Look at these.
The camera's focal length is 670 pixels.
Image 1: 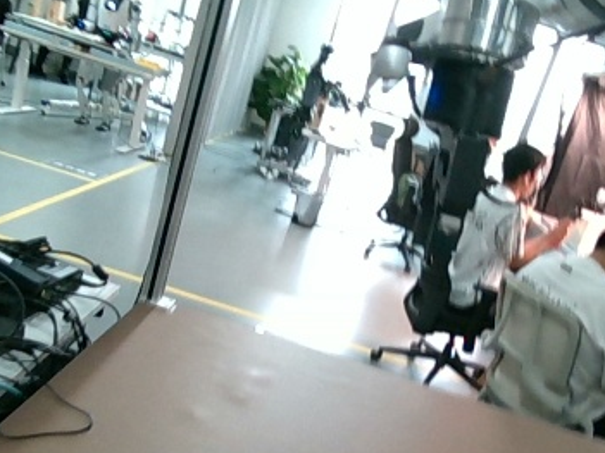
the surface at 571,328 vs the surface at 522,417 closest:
surface at 522,417
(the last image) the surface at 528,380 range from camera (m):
2.22
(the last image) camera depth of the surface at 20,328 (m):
1.12
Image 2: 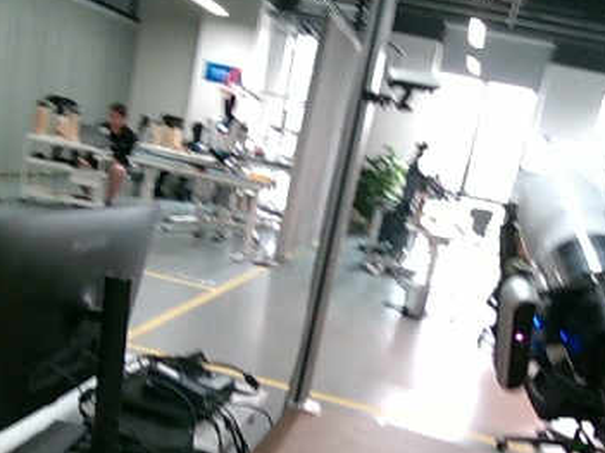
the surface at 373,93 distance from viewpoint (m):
1.35
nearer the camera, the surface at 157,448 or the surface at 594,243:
surface at 594,243
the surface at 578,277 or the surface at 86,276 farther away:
surface at 86,276
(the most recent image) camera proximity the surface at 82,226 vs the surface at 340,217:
surface at 82,226
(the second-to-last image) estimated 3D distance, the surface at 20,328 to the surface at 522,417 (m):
1.04
